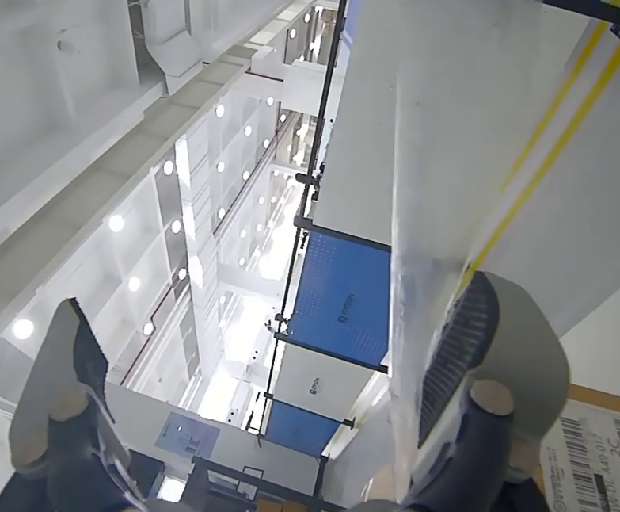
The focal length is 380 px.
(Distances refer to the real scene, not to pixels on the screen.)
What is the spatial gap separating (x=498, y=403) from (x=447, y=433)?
11mm

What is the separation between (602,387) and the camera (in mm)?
364

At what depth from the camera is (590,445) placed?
20.0 cm

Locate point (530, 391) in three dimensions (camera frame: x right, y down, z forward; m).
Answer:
(0.042, 0.027, 0.075)

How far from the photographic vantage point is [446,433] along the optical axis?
72mm

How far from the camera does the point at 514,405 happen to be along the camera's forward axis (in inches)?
2.86

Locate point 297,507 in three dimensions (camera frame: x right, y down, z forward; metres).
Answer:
(-0.040, 0.648, 0.957)

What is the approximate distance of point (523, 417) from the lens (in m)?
0.073

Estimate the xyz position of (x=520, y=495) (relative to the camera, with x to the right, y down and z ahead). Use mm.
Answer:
(40, 46, 74)

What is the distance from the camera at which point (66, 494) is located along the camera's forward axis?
0.198 ft

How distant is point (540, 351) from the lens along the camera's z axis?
0.258 ft

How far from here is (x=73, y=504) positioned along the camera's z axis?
0.194ft

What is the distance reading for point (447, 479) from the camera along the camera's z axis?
6.3 centimetres
